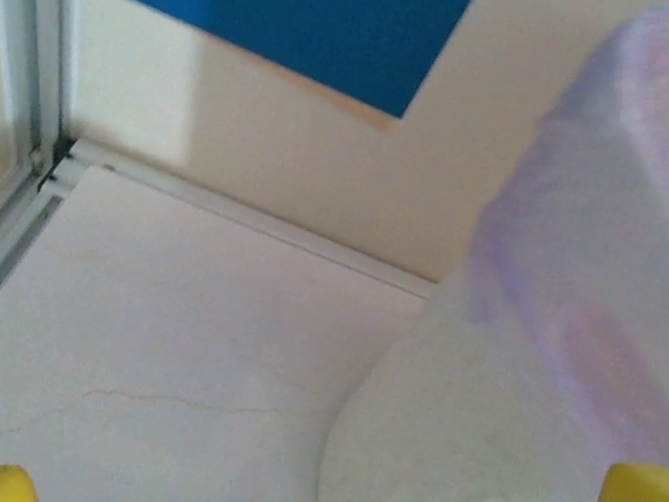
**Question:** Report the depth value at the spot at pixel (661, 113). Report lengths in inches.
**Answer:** Around 10.9 inches.

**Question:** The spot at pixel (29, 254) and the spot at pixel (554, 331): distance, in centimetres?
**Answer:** Around 36.2 centimetres.

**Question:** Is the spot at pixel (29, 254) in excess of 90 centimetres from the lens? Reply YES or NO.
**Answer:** NO.

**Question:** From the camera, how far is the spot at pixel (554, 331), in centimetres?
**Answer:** Around 15.8 centimetres.

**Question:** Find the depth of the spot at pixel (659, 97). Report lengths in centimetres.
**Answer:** Around 26.6 centimetres.

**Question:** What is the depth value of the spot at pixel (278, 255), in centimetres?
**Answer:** Around 47.3 centimetres.

